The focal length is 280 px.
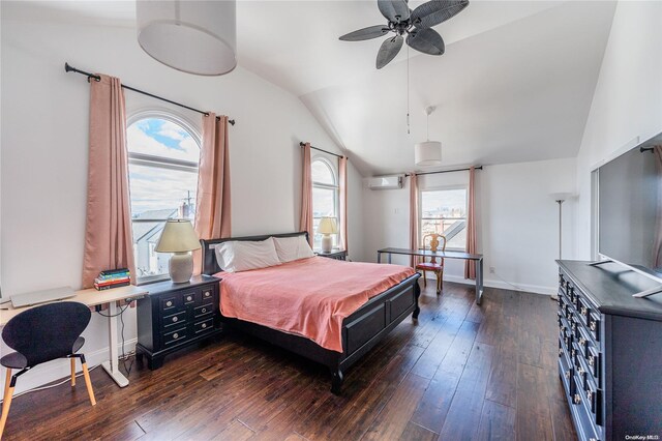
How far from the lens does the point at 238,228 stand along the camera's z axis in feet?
12.4

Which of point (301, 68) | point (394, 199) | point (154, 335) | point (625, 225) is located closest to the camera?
point (625, 225)

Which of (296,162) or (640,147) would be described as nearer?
(640,147)

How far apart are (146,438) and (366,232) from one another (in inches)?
215

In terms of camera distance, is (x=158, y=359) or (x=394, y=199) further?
(x=394, y=199)

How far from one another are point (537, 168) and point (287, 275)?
4.65 metres

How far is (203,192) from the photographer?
10.8ft

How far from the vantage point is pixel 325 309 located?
7.25ft

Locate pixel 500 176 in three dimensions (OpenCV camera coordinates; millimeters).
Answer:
(3111, -809, 5066)

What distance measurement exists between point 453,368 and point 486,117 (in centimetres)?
358

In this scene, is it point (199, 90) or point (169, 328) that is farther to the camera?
point (199, 90)

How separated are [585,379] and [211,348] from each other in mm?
3015

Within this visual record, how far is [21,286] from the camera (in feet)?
7.22

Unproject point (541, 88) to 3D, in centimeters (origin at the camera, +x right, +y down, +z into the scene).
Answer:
(272, -170, 356)

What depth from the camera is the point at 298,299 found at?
93.7 inches

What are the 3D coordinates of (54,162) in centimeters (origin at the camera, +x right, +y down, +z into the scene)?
(-234, -49, 233)

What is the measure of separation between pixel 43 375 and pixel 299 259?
8.95 feet

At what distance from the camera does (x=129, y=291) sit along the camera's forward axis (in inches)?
94.2

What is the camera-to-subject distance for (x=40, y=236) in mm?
2283

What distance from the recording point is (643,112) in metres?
1.99

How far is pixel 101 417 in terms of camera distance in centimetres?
189

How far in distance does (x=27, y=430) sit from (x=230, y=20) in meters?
2.79

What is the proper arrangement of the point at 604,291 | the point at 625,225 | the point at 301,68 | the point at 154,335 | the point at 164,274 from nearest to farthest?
the point at 604,291 → the point at 625,225 → the point at 154,335 → the point at 164,274 → the point at 301,68
